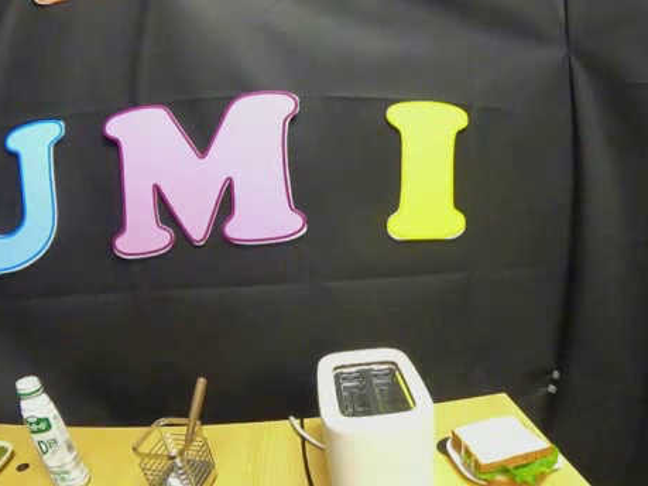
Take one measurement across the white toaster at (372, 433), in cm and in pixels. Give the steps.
Physical size ≈ 11.6 cm
Endpoints: (325, 439), (433, 426)
Size in the image = √((433 − 325)² + (439 − 426)²) = 109 px
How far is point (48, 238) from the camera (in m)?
0.714
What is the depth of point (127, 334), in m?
0.803
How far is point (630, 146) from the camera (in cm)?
84.0
